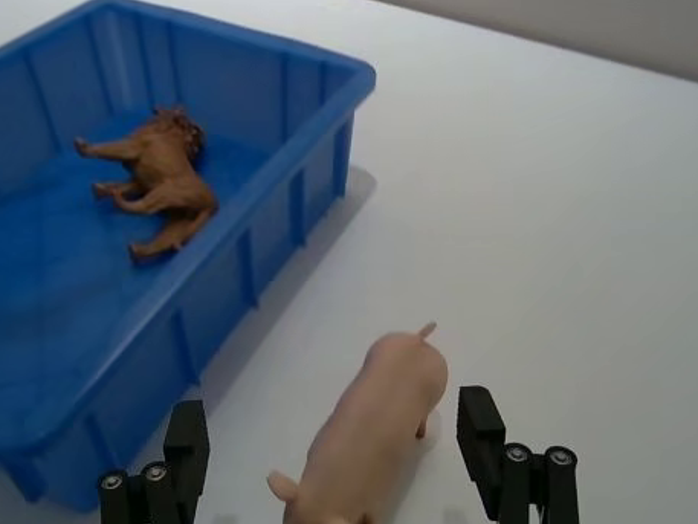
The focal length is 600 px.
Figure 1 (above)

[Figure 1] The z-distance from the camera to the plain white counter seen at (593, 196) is fourteen inches.
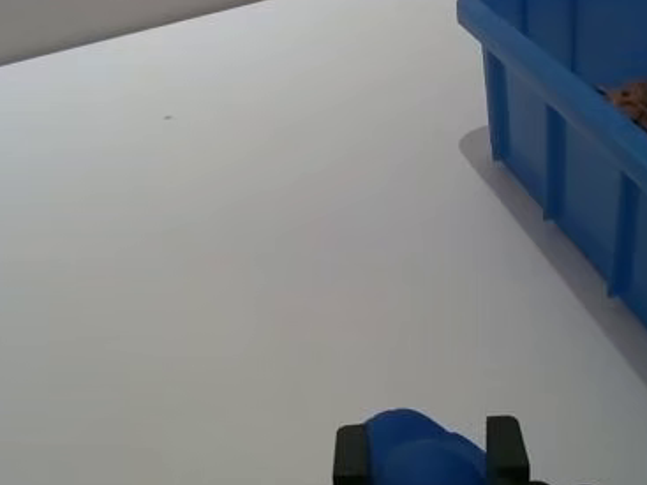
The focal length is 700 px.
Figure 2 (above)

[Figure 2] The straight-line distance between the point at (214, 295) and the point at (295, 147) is four inches.
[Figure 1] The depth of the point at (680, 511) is nine inches.
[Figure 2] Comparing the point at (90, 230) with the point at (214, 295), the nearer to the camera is the point at (214, 295).
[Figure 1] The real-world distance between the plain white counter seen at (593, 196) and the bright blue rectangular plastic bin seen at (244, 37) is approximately nine inches.
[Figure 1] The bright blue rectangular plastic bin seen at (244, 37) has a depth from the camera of thirteen inches.
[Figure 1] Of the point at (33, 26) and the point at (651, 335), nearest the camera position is the point at (651, 335).
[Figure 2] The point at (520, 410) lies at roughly eight inches from the camera.
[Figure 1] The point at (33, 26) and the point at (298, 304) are fourteen inches apart.
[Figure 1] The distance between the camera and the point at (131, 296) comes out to eleven inches.
